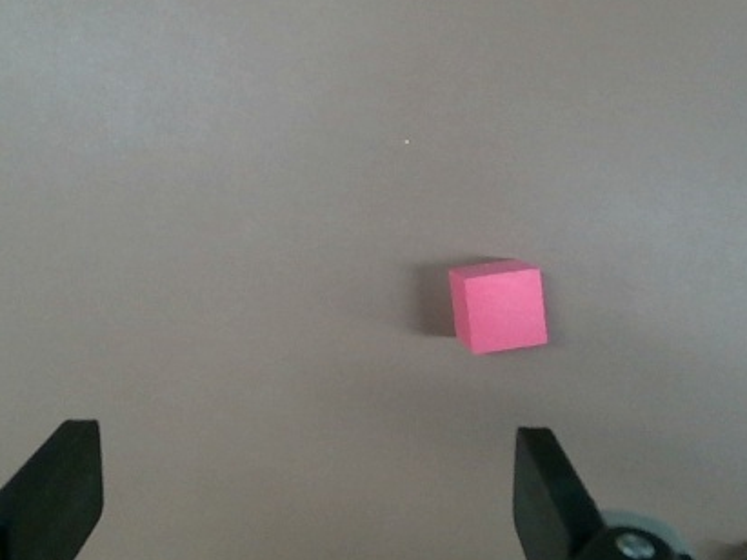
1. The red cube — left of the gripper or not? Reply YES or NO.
NO
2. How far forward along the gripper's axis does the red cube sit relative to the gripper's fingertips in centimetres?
37.3 cm
